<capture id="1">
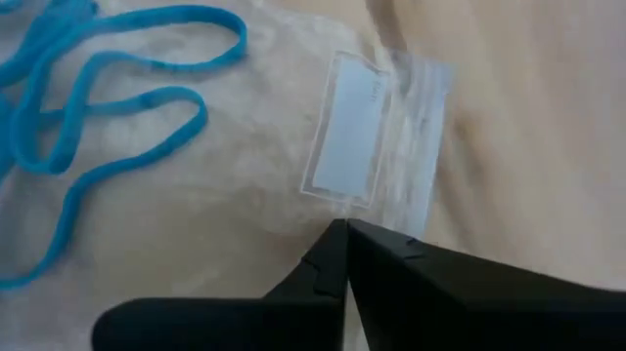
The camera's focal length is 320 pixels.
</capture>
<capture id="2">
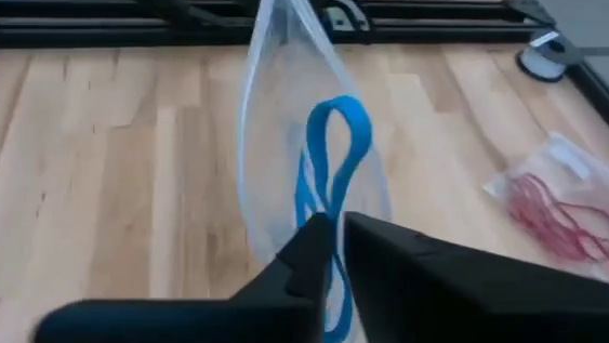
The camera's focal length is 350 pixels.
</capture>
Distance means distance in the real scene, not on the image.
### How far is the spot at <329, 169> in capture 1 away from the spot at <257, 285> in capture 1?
0.045 metres

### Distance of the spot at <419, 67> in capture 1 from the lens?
0.118 metres

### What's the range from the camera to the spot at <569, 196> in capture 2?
0.368 metres

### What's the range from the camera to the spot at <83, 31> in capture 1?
0.091 metres

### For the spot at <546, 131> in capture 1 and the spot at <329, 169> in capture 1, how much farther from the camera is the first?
0.021 metres

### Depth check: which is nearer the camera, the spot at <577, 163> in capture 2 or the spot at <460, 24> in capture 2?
The spot at <577, 163> in capture 2

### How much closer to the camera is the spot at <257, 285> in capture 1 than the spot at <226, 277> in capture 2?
0.175 metres

